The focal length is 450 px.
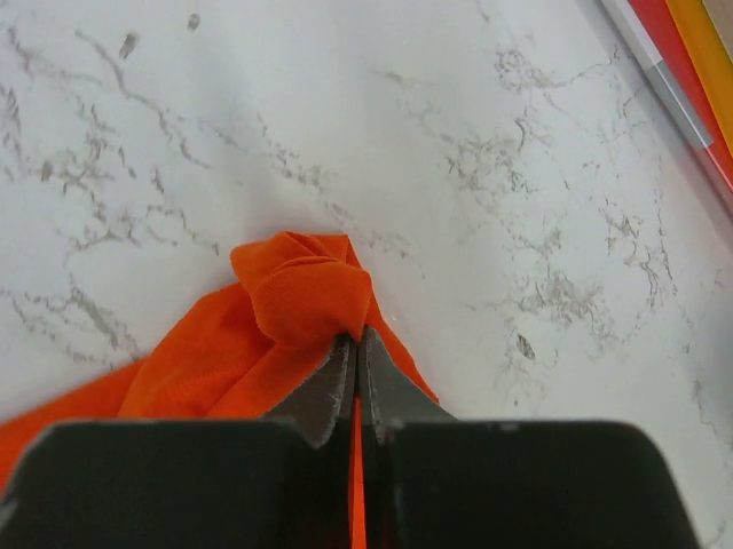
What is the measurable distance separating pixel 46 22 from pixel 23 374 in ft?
0.435

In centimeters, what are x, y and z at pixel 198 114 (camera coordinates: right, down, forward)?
(-6.5, -6.3, 17.5)

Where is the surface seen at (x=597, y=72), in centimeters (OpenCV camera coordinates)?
(10.6, -9.2, 20.1)

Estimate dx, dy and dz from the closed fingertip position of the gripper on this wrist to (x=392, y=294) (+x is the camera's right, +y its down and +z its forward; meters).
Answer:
(0.014, -0.013, 0.039)

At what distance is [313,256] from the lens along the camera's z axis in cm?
15.8

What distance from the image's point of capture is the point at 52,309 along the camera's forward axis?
0.168m

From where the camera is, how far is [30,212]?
16.6 cm

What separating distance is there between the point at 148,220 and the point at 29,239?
4.3 cm

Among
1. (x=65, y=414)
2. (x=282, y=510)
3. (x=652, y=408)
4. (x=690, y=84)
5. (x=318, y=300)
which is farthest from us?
(x=652, y=408)

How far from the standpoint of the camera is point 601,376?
0.668ft

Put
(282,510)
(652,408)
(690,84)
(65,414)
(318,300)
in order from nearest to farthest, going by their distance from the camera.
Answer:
(282,510)
(318,300)
(65,414)
(690,84)
(652,408)

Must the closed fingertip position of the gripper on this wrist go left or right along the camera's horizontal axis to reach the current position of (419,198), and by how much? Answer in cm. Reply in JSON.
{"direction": "right", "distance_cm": 2.5}

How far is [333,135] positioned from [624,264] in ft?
0.472

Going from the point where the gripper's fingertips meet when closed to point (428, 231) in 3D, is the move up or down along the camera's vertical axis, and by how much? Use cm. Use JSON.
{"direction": "up", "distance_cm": 3.9}

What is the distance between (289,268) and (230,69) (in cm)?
8.9

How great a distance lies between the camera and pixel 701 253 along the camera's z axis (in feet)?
0.691

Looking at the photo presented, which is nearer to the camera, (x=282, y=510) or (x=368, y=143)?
(x=282, y=510)

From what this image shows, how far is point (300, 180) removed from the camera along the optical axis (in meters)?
0.181

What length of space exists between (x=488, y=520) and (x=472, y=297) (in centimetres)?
16.9

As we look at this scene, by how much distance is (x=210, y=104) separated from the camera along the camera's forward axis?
0.176 meters

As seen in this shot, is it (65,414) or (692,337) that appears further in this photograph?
(692,337)

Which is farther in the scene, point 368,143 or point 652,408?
point 652,408

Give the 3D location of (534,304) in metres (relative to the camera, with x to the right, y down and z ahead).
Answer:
(0.075, 0.013, 0.198)

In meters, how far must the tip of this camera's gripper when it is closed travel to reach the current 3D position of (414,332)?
0.047

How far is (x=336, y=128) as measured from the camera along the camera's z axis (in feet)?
0.601

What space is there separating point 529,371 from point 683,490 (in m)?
0.100

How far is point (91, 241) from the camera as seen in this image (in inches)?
6.67
